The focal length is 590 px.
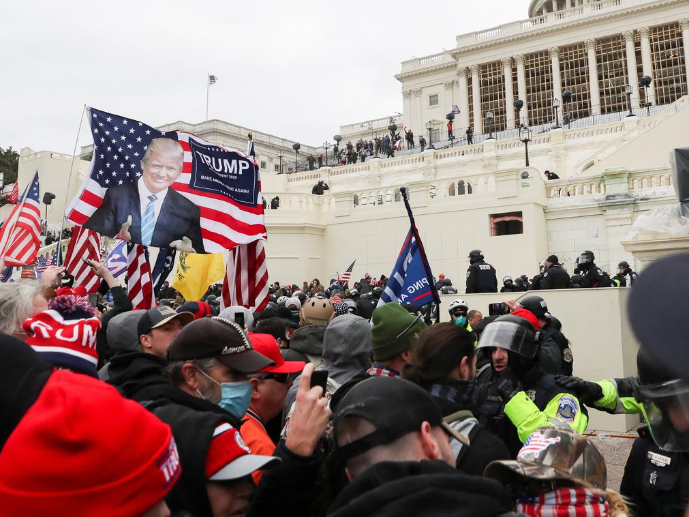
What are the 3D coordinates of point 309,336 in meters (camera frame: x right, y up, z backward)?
(-0.28, -0.61, -4.61)

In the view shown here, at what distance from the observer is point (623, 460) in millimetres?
6144

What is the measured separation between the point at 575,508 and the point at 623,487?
1.50 metres

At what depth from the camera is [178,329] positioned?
387 centimetres

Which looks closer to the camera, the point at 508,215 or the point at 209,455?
the point at 209,455

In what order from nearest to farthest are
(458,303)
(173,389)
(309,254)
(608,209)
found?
(173,389) → (458,303) → (608,209) → (309,254)

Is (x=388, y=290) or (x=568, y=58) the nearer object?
(x=388, y=290)

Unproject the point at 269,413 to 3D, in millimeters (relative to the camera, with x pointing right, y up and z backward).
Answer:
(-398, -823, -3129)

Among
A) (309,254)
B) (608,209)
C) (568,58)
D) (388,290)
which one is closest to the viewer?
(388,290)

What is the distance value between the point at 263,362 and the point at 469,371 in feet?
3.49

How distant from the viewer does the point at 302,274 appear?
21.9 m

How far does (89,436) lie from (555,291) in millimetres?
8132

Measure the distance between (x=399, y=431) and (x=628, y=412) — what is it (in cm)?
215

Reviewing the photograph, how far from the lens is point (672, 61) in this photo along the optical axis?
48738 mm

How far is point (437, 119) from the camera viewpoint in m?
58.1

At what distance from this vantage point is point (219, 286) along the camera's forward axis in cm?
1723

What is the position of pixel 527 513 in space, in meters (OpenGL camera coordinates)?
(0.61, -0.85, -1.96)

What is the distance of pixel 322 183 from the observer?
2698 centimetres

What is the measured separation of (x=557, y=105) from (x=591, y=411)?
40745mm

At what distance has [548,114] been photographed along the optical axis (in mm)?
52754

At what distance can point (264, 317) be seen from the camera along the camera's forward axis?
6289 mm

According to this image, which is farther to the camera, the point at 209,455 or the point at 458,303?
the point at 458,303

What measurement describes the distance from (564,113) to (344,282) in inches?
1642
